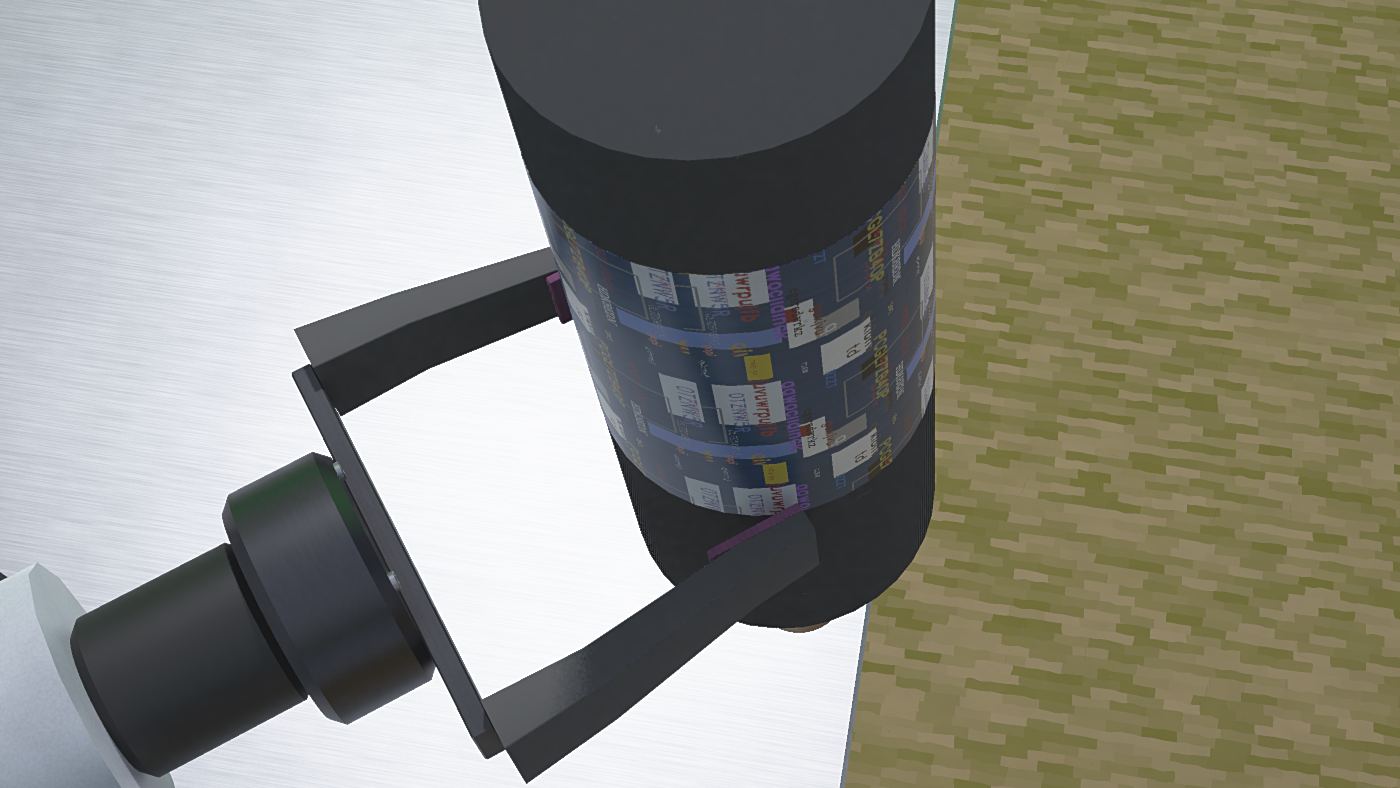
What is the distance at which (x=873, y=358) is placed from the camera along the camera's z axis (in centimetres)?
44.8

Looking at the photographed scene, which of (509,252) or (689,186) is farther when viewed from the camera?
(509,252)

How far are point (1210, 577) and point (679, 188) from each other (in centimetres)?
148.9

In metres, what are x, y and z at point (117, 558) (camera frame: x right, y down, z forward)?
(-0.243, 0.069, 0.833)

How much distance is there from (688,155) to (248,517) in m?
0.173

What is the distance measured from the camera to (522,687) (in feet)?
1.537

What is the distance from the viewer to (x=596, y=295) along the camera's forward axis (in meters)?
0.425

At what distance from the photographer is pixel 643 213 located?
381 millimetres

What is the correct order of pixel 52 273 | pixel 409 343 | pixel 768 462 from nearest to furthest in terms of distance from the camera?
pixel 768 462
pixel 409 343
pixel 52 273

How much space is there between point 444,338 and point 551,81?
0.557 ft

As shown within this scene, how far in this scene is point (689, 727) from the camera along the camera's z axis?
0.793m

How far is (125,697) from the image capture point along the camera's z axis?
47.1cm

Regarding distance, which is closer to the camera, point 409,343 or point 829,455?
point 829,455

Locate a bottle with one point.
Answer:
[746, 264]

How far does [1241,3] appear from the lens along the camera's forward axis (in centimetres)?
212.4

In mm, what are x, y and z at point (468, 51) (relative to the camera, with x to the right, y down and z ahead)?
(-113, -168, 976)

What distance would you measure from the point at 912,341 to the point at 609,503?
0.398 meters

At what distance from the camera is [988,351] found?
1896 mm
